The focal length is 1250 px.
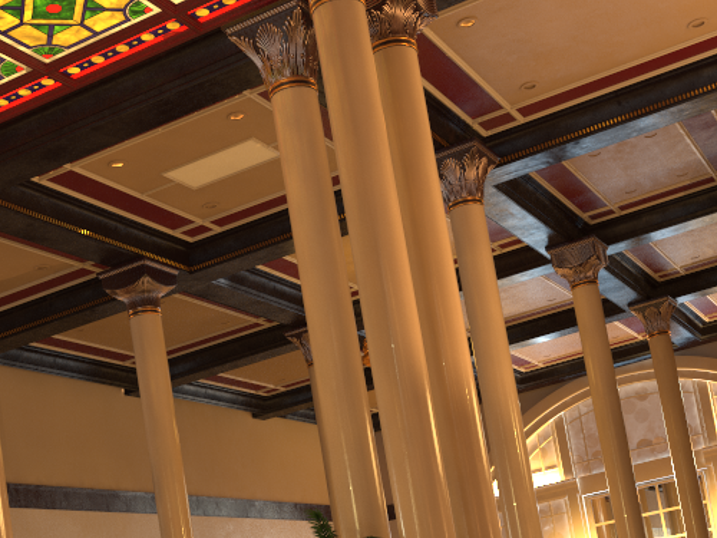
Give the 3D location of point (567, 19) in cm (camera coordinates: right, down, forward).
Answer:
(177, -210, 1126)

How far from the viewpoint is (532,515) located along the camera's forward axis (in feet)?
38.1

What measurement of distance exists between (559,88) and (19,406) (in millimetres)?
9055

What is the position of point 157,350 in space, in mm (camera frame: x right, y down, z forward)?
(-2220, 916, 14023)

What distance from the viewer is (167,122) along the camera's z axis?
36.5 ft

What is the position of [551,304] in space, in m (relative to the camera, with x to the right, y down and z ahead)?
(3.10, 0.58, 20.16)

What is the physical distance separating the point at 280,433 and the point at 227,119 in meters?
12.7

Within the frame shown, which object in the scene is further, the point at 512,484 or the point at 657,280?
the point at 657,280

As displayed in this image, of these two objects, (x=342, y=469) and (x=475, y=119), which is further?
(x=475, y=119)

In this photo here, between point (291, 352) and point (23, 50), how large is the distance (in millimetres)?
10544

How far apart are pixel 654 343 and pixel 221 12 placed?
11.5 m

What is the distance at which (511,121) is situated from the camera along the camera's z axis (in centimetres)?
1309

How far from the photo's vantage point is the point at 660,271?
19.4 m

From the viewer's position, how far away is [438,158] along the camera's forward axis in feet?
41.5

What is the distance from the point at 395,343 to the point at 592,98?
229 inches

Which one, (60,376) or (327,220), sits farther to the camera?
(60,376)

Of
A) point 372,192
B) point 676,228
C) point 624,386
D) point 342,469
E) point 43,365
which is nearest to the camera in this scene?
point 372,192

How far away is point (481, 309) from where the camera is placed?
40.2 ft

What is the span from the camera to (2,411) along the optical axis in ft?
56.4

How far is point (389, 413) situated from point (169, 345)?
37.0 ft

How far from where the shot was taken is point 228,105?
11.7 meters

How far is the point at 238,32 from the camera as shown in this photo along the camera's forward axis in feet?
31.9

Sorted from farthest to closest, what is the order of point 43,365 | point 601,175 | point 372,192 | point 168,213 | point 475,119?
point 43,365
point 601,175
point 168,213
point 475,119
point 372,192
